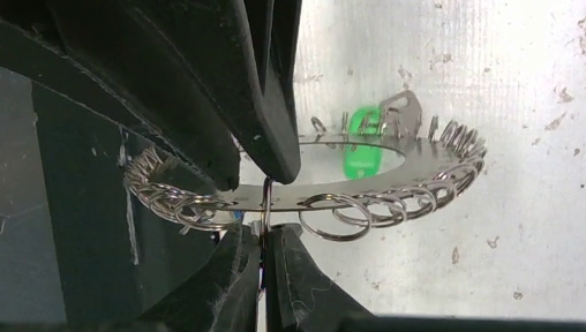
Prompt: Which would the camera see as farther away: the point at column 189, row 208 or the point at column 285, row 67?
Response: point at column 189, row 208

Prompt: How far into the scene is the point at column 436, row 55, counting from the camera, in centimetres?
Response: 29.9

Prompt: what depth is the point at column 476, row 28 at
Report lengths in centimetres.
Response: 29.1

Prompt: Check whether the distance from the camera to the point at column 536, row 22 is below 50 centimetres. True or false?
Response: true

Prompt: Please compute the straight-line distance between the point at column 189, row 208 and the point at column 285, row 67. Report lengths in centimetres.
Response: 6.6

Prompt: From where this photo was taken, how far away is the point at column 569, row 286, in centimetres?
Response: 30.7

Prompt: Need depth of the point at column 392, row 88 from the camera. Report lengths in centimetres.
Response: 30.7

